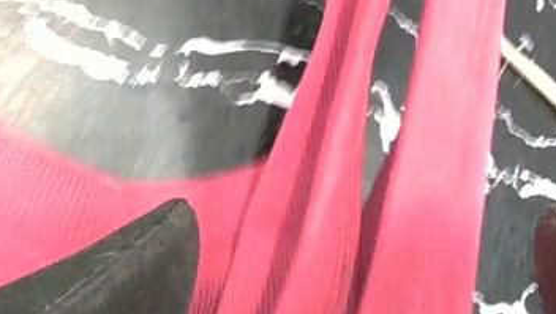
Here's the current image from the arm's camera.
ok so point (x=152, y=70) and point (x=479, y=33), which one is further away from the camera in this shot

point (x=152, y=70)

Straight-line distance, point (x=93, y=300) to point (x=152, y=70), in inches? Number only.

4.4

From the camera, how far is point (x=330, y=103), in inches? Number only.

6.8

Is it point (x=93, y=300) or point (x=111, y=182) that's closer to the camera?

point (x=93, y=300)

